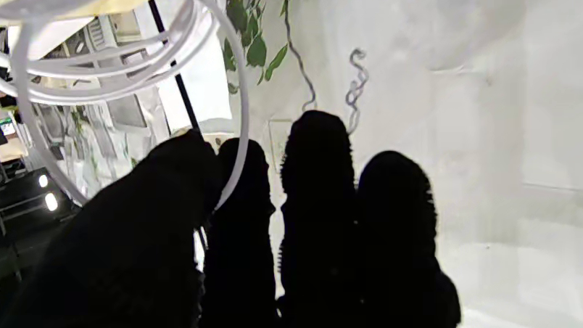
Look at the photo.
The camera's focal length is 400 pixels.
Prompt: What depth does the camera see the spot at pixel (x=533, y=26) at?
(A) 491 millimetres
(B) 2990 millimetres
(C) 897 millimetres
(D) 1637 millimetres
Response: A

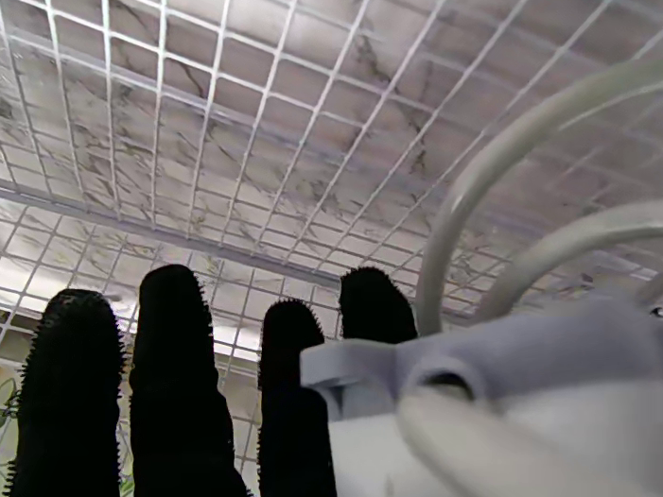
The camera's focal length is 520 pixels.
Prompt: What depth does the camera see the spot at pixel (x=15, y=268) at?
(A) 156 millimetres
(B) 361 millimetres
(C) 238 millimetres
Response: B

